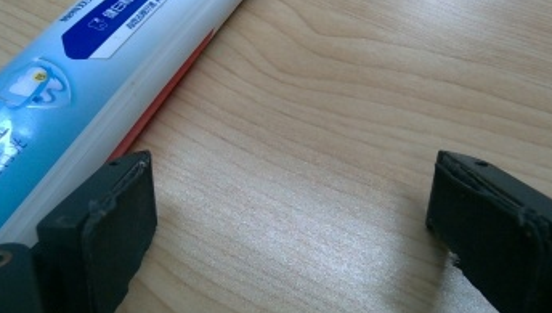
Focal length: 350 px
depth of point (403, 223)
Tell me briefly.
Looks like 107 mm.

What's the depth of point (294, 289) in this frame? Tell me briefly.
Roughly 97 mm from the viewpoint.

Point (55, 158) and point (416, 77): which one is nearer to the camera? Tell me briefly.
Point (55, 158), by the look of it.

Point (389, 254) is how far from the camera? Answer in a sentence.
Point (389, 254) sits about 102 mm away.

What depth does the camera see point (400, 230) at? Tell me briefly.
Around 106 mm.

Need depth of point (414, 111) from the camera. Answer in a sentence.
The depth is 125 mm.

